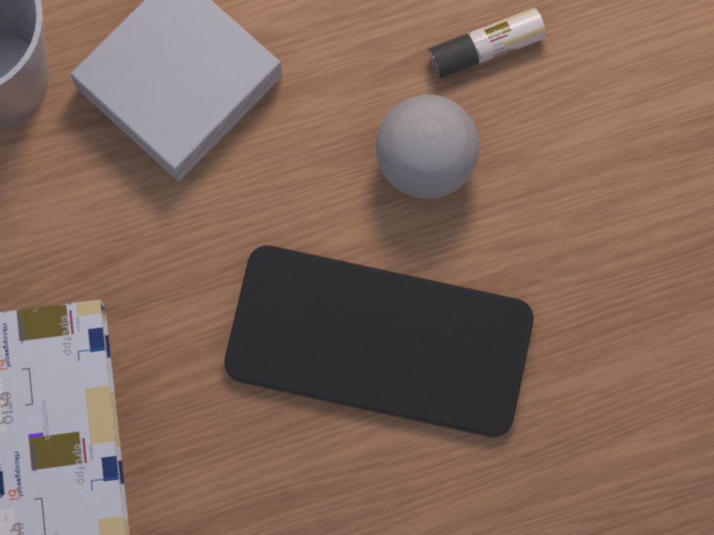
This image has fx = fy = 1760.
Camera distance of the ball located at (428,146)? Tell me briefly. Depth: 36.6 inches.
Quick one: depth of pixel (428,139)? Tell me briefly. It's 36.6 inches away.
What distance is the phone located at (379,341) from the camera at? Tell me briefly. 37.6 inches from the camera.
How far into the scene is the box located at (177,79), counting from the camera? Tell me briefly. 38.0 inches, roughly.
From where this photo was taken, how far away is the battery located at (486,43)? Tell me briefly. It's roughly 38.7 inches from the lens.
